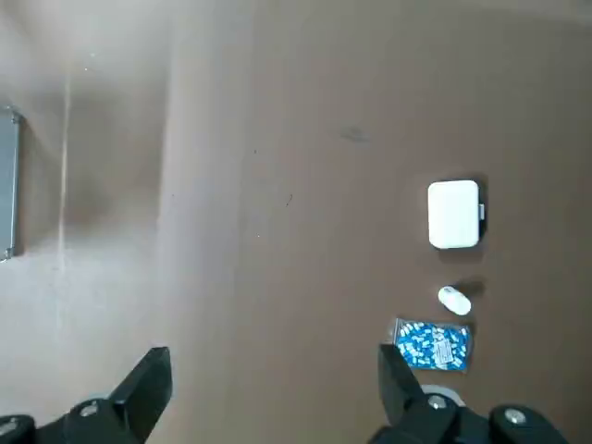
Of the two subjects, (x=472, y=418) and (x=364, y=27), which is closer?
(x=472, y=418)

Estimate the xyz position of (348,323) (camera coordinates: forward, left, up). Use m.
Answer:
(0.626, -0.089, -0.174)

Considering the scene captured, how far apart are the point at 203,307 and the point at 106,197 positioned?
247 millimetres

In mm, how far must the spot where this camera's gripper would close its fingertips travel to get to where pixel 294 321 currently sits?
483

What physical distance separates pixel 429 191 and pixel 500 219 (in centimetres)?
13.8

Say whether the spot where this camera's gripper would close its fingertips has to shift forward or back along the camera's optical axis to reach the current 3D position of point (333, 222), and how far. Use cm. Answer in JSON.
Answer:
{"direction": "forward", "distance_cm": 44.9}

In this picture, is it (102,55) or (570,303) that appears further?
(570,303)

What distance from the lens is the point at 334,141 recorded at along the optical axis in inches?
23.17

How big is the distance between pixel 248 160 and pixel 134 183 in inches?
7.61

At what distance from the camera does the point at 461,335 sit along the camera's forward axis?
2.047 feet

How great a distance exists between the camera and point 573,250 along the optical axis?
2.023 feet

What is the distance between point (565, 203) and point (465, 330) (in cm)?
27.6

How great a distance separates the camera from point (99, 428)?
0.087 meters

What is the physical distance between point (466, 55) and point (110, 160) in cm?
60.7

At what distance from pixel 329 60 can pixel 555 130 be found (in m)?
0.394

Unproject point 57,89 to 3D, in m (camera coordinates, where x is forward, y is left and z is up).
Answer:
(0.572, 0.386, 0.217)

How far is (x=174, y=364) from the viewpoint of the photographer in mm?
631

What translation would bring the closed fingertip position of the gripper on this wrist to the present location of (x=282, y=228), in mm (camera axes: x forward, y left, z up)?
(449, 16, 46)

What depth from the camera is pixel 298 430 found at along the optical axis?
0.649 metres

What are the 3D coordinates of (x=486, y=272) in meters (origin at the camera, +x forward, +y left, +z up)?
(0.619, -0.328, -0.085)

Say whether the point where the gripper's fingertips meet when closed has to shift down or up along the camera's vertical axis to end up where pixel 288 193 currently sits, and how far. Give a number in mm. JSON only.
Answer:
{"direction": "up", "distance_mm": 104}

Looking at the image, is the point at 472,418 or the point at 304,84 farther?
the point at 304,84

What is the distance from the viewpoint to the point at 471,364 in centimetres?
63.9

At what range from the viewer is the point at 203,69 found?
22.52 inches

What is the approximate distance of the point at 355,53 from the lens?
1.879 feet

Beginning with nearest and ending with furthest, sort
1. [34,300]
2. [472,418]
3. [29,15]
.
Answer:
[472,418]
[29,15]
[34,300]

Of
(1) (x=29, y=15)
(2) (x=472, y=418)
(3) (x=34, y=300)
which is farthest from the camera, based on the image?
(3) (x=34, y=300)
